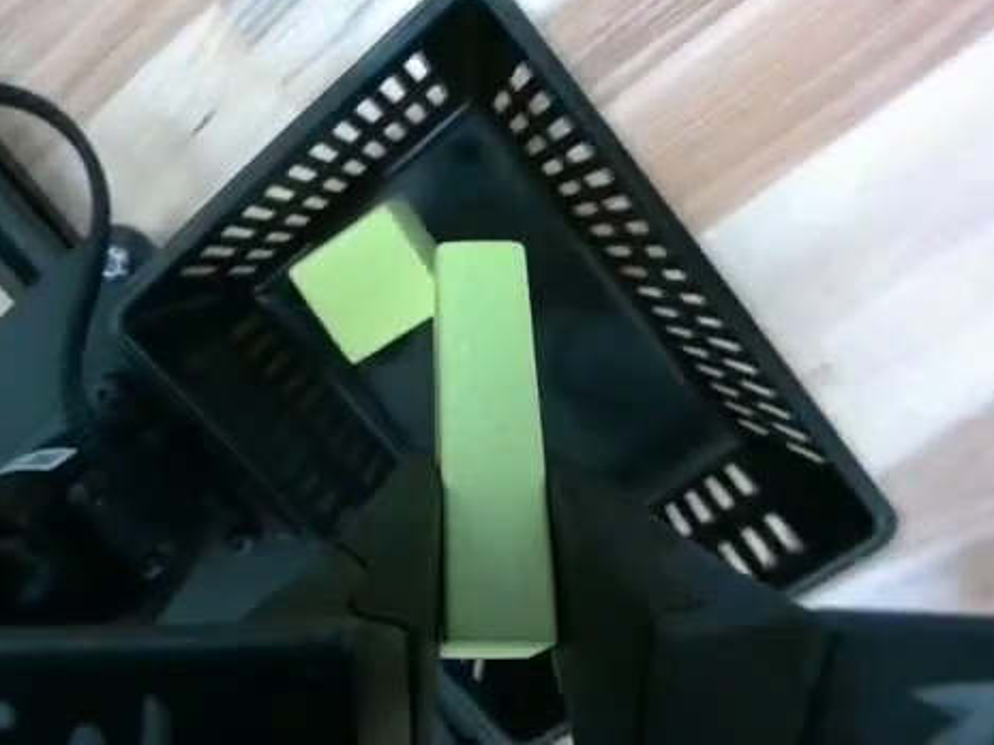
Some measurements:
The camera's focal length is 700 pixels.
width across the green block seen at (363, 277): 3.6cm
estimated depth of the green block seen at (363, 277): 17.9cm
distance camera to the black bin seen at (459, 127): 19.0cm
